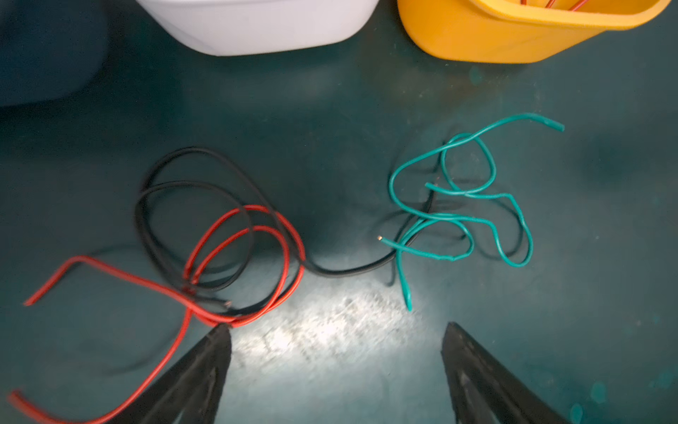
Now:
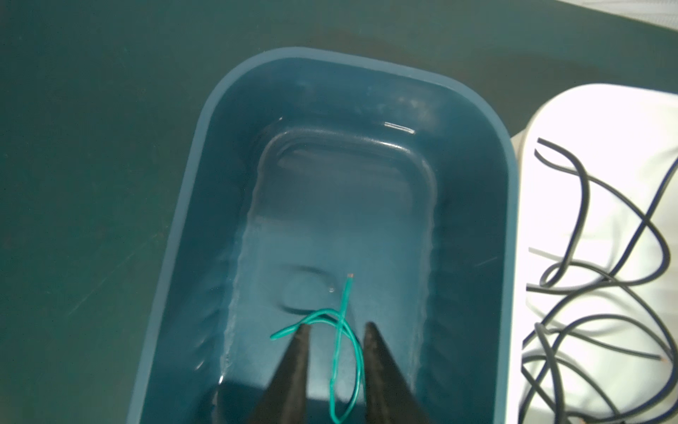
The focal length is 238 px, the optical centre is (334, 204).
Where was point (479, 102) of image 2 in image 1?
out of view
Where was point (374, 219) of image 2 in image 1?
out of view
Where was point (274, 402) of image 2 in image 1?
on the gripper
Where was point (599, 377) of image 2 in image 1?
out of view
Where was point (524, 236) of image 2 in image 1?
out of view
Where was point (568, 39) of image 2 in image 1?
out of view
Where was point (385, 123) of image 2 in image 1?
out of view
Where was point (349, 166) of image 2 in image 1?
out of view
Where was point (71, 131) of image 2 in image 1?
out of view
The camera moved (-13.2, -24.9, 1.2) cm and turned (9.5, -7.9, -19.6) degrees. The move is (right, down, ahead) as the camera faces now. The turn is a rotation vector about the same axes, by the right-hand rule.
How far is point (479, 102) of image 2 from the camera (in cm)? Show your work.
Match in image 1: out of view, so can't triangulate
Estimated depth ≈ 12.5 cm
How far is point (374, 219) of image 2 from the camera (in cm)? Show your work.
Match in image 1: out of view, so can't triangulate
Estimated depth ≈ 17.8 cm
